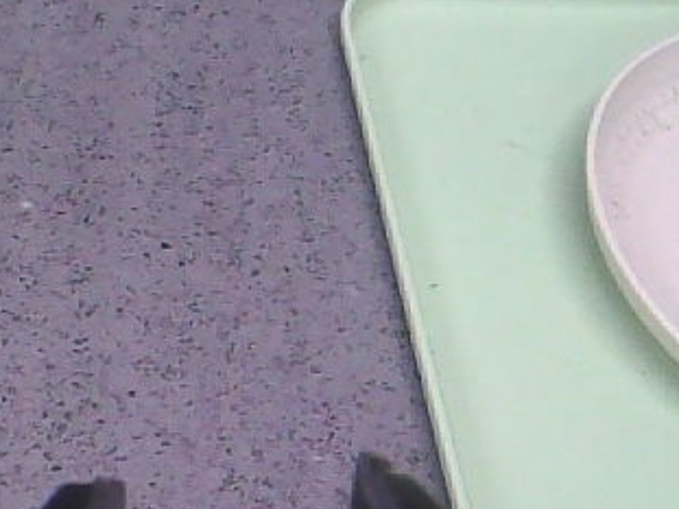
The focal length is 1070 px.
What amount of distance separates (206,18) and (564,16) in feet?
0.493

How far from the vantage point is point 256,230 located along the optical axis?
36.4cm

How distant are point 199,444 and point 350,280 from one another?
0.081 m

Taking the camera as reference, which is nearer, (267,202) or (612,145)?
(267,202)

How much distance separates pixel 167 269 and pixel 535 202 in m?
0.137

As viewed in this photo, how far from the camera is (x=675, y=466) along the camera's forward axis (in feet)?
1.100

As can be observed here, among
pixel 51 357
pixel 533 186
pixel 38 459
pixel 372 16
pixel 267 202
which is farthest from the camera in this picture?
pixel 372 16

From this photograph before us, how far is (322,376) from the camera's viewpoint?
333mm

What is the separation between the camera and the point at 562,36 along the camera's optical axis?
17.91 inches

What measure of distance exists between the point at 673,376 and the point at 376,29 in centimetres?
17.8

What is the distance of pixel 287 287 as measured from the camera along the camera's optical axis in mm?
351

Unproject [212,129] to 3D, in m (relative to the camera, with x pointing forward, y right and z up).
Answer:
(0.389, -0.046, 0.045)

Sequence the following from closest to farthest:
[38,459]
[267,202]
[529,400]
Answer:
[38,459], [529,400], [267,202]

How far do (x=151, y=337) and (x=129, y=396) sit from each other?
0.074ft

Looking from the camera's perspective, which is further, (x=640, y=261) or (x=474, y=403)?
(x=640, y=261)

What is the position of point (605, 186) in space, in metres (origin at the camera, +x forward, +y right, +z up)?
(0.387, 0.092, 0.023)

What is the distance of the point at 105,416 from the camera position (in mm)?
309

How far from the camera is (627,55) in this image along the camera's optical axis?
1.492ft

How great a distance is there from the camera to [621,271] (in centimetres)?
34.6

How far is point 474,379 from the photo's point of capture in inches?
13.44

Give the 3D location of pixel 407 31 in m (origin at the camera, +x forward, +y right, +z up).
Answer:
(0.440, 0.027, 0.089)

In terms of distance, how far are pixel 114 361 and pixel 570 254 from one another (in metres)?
0.163

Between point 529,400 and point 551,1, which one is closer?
point 529,400
